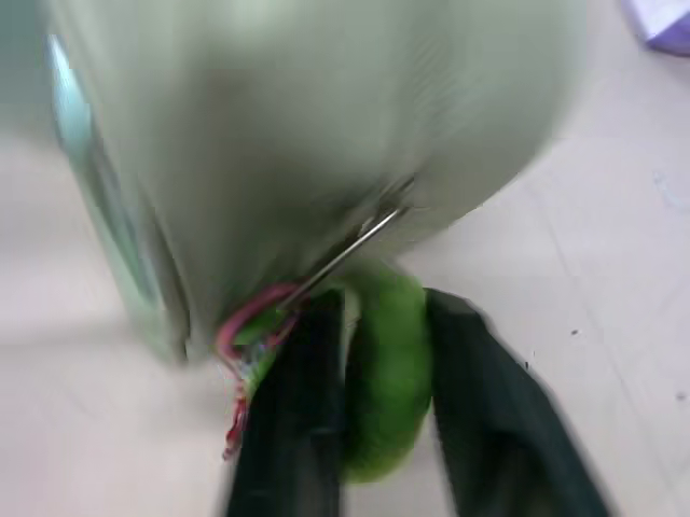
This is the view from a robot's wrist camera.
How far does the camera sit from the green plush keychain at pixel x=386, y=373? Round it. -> Approximately 8cm.
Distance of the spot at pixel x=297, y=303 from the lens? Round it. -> Approximately 9cm.
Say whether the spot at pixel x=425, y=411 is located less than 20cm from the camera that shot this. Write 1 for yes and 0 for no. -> 1
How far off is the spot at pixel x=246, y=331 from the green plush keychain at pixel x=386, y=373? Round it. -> Approximately 3cm.
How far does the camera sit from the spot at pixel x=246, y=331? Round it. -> Approximately 9cm.
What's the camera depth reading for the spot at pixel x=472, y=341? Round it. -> Approximately 7cm.
